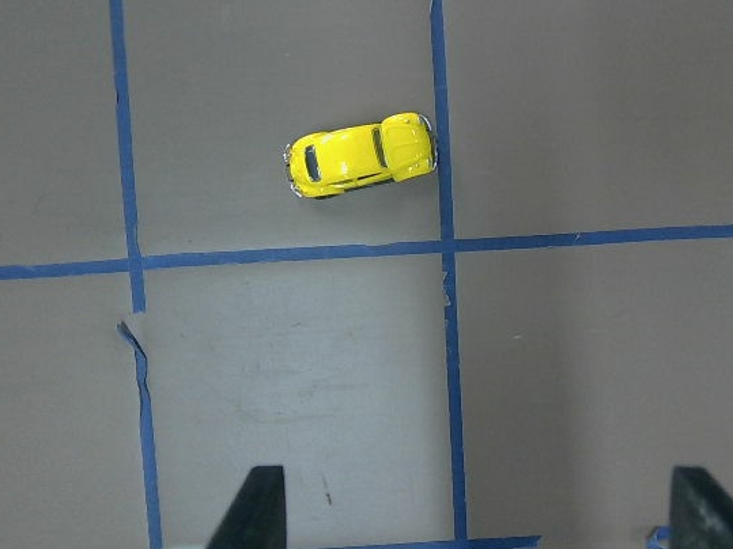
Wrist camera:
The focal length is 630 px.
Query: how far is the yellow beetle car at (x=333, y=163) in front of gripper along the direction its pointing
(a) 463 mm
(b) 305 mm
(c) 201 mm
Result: b
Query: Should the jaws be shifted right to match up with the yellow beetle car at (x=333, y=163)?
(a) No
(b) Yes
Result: a
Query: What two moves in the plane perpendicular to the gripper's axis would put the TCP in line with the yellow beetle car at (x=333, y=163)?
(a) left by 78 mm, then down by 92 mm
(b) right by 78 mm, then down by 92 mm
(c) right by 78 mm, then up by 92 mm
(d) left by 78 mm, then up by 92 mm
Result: d
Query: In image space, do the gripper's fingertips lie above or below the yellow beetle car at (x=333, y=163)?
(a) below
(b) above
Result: a
